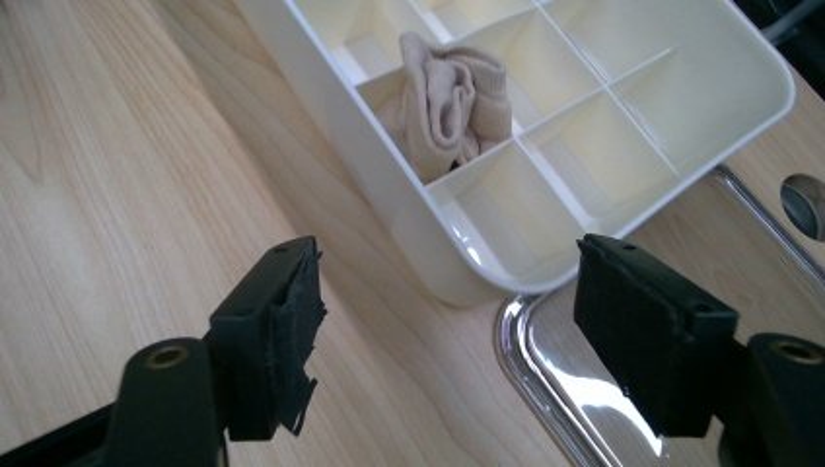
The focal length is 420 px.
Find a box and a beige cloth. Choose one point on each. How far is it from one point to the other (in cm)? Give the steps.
Box: at (648, 80), depth: about 25.1 cm
Beige cloth: at (444, 121), depth: about 17.6 cm
Gap across the image: about 13.6 cm
Depth gap = 25.1 - 17.6 = 7.5 cm
Distance = sqrt(gap across the image^2 + depth gap^2) = sqrt(13.6^2 + 7.5^2) = 15.5 cm
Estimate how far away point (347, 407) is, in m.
0.19
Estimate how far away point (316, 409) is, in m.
0.19
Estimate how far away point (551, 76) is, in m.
0.24
